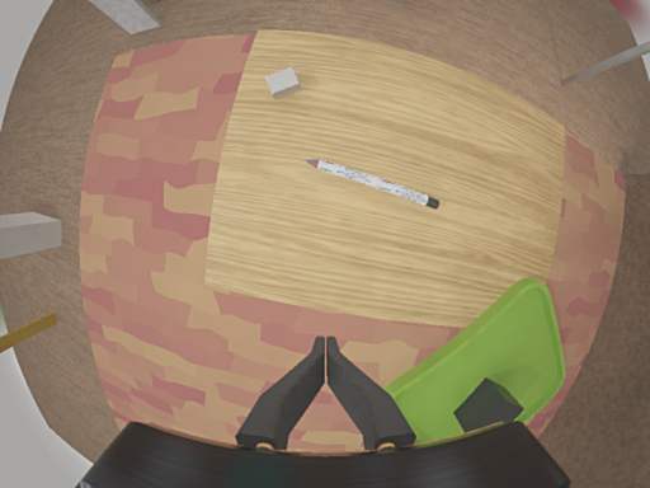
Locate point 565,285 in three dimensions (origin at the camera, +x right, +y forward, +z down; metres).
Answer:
(0.352, 0.251, 0.060)

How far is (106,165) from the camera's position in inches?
9.14

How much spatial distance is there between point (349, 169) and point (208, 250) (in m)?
0.16

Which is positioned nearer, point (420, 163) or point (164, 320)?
point (420, 163)

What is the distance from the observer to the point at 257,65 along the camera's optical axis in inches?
8.59

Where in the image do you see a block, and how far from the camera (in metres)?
[283, 83], 0.207 metres

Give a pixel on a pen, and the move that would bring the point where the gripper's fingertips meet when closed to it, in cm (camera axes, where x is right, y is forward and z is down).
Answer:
[373,182], offset (4.5, 9.2, -11.8)

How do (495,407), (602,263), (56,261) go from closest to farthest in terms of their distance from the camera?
(495,407) < (602,263) < (56,261)

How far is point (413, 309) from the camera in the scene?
253mm

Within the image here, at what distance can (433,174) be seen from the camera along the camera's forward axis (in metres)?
0.23

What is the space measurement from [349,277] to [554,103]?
203.0cm

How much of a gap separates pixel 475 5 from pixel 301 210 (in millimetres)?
2050

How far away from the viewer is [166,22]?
3.285 feet

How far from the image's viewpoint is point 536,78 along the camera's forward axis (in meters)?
1.04

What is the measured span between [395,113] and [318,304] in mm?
208

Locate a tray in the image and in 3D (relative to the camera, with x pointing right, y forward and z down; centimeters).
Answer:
[493,356], at (22.1, 26.0, 14.7)

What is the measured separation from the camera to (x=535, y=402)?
0.912 ft

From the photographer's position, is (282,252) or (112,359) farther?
(112,359)

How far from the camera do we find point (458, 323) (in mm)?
256

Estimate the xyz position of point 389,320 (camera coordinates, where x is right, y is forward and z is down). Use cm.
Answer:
(6.8, 25.6, 8.1)
